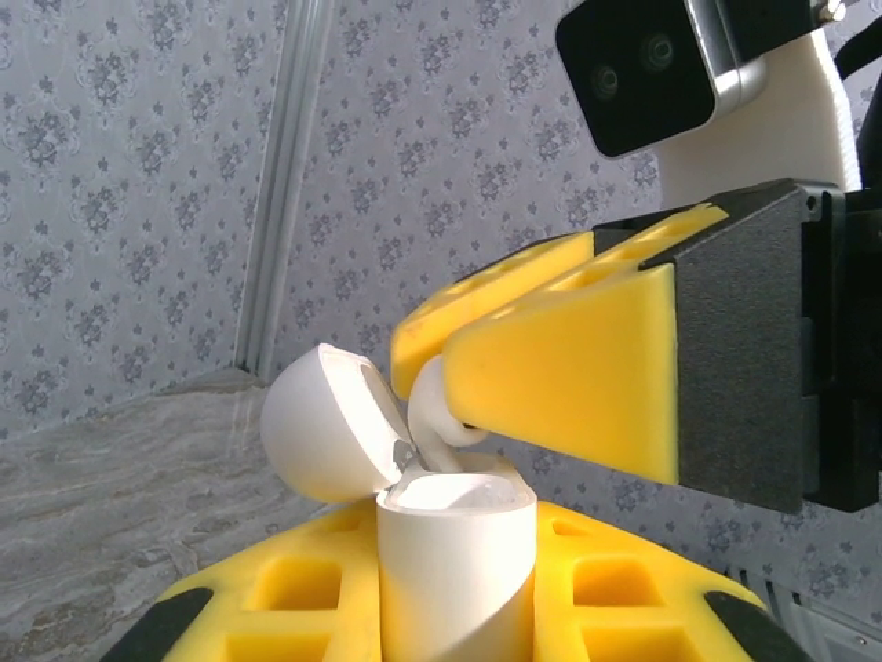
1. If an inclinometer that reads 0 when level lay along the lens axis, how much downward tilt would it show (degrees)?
Approximately 17°.
